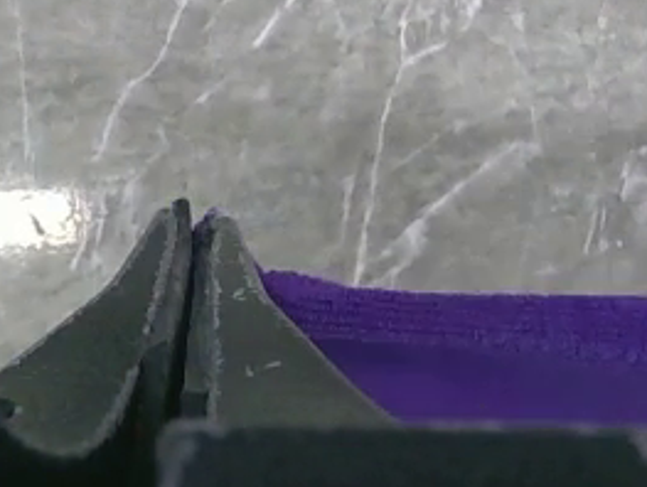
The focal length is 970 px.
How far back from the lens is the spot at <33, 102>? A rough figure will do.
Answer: Roughly 0.47 m.
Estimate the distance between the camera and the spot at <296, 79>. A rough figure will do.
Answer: Roughly 0.51 m.
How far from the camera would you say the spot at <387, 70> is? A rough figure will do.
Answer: Roughly 0.52 m.
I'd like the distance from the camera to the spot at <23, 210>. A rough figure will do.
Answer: Roughly 0.46 m.
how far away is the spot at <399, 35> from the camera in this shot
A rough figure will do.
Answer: Roughly 0.53 m.
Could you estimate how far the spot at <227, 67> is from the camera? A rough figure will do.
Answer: Roughly 0.50 m.
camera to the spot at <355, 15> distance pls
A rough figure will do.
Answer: Roughly 0.52 m.
